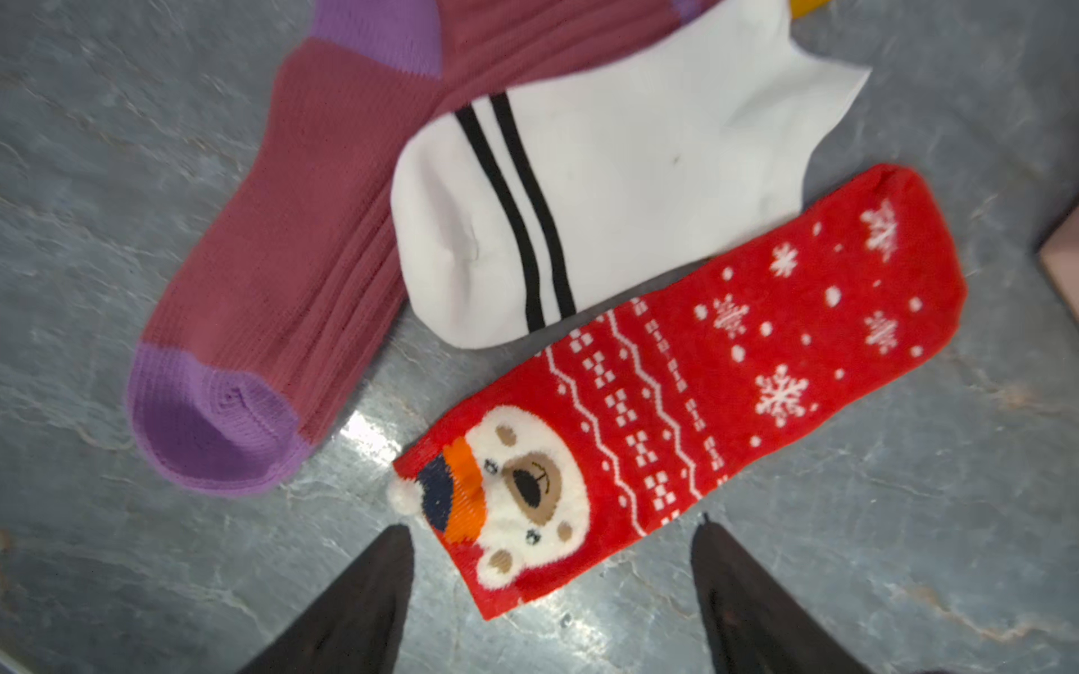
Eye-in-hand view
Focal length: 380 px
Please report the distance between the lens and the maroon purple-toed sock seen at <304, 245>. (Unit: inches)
Maybe 5.1 in.

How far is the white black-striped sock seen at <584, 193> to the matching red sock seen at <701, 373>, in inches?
Estimated: 3.2 in.

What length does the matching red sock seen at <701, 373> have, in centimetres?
Best guess, 24.6 cm.

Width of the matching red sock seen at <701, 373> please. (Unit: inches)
Around 3.2 in, I'd say.

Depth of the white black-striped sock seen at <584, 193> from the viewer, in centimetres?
The depth is 14.9 cm.

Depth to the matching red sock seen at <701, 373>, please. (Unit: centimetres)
The matching red sock seen at <701, 373> sits about 15.3 cm away.

